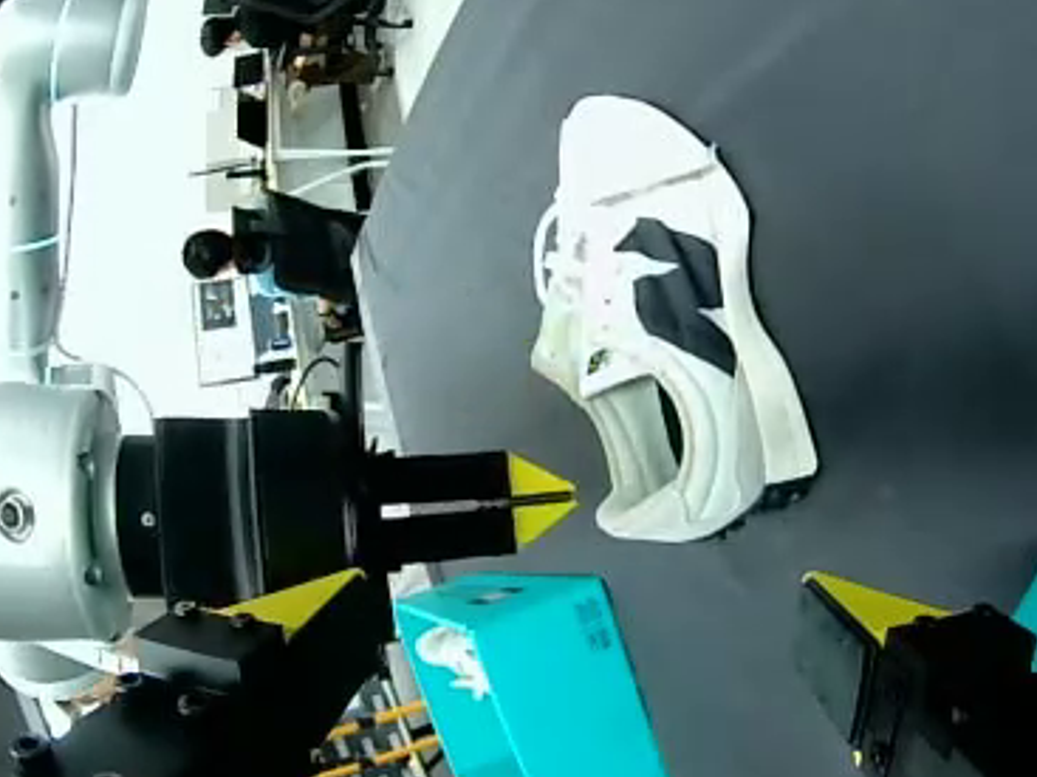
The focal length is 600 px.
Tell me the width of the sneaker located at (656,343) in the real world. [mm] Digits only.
125

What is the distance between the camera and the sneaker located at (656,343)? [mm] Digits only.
305

